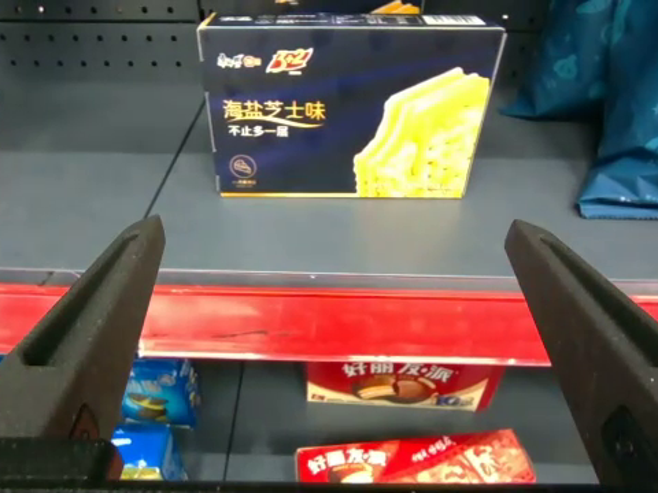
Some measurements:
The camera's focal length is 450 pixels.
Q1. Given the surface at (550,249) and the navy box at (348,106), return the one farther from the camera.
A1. The navy box at (348,106), it's more distant.

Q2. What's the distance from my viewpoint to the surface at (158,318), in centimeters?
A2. The depth is 24 centimeters.

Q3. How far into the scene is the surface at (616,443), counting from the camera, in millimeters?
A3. The depth is 82 millimeters.

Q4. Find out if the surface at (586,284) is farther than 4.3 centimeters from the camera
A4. Yes

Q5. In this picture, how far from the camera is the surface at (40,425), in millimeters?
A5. It's 62 millimeters away.

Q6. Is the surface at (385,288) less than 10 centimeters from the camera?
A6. No

